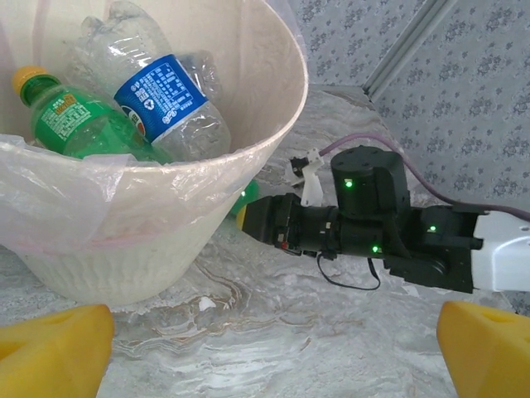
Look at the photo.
(1) To centre the bin at (109, 231) in the photo, should the camera be panned left or right?
Solution: left
(2) Nudging the green bottle at (76, 124) sideways with fingers on its right side in the camera's view: away from the gripper or toward the gripper?
Solution: away from the gripper
